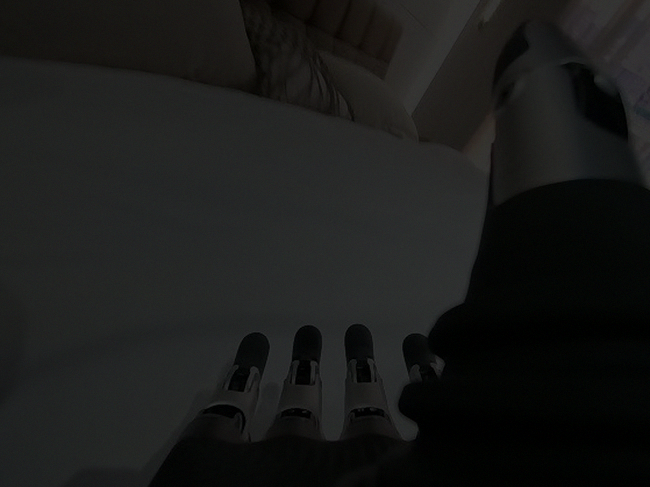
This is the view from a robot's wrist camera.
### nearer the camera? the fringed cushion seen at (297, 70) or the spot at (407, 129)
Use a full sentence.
Of the two, the fringed cushion seen at (297, 70) and the spot at (407, 129), the one nearest the camera is the fringed cushion seen at (297, 70).

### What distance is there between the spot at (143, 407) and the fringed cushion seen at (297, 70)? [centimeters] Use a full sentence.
distance from the spot at (143, 407) to the fringed cushion seen at (297, 70) is roughly 96.5 centimeters

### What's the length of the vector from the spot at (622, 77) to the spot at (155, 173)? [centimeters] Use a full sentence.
Measured in 3D, the distance from the spot at (622, 77) to the spot at (155, 173) is 256.7 centimeters.

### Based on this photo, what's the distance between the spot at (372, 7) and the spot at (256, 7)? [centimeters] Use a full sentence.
Measured point to point, the spot at (372, 7) and the spot at (256, 7) are 61.3 centimeters apart.

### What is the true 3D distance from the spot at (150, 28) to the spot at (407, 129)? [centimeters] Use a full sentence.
The real-world distance between the spot at (150, 28) and the spot at (407, 129) is approximately 108.4 centimeters.

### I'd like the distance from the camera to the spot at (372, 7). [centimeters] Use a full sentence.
The distance from the camera to the spot at (372, 7) comes out to 151.8 centimeters.

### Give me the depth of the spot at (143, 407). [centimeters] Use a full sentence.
The spot at (143, 407) appears at a camera distance of 21.3 centimeters.

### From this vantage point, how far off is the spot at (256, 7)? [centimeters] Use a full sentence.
The distance from the camera to the spot at (256, 7) is 113.8 centimeters.

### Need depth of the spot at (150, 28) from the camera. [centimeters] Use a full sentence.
The photo places the spot at (150, 28) at a depth of 71.3 centimeters.

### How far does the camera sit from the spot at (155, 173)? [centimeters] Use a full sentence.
The camera is separated from the spot at (155, 173) by 36.9 centimeters.

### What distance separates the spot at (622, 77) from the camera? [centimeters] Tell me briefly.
The spot at (622, 77) is at a depth of 197.6 centimeters.

